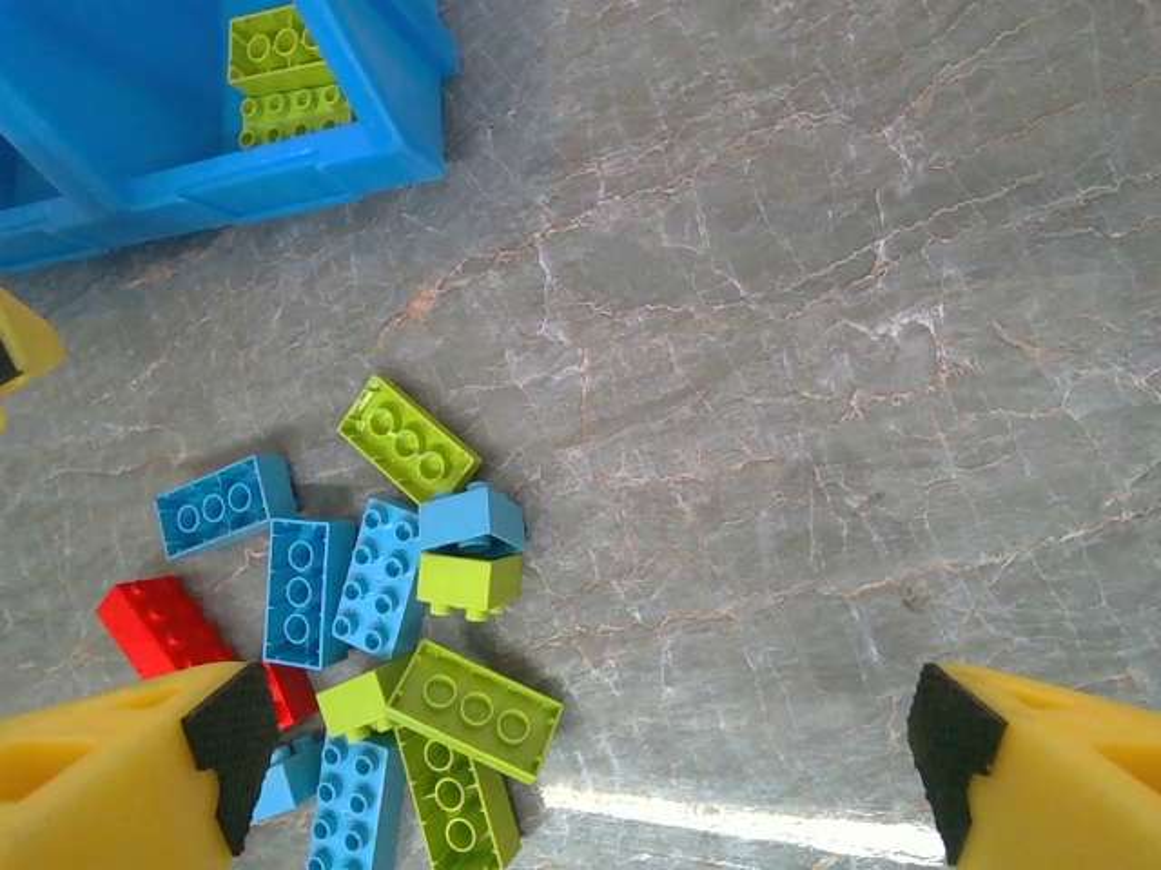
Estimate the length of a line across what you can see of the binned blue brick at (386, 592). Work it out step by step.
True span: about 6.4 cm
Edge pixels: (370, 653), (409, 506)
Span in pixels = sqrt((409 - 370)^2 + (653 - 506)^2) = 152 px
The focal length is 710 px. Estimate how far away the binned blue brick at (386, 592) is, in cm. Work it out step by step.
Depth = focal length * true span / span in pixels = 710 * 6.4 / 152 = 29.9 cm
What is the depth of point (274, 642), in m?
0.313
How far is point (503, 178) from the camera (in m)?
0.318
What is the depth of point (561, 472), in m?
0.301
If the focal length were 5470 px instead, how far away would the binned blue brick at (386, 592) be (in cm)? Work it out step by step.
Depth = focal length * true span / span in pixels = 5470 * 6.4 / 152 = 230.3 cm
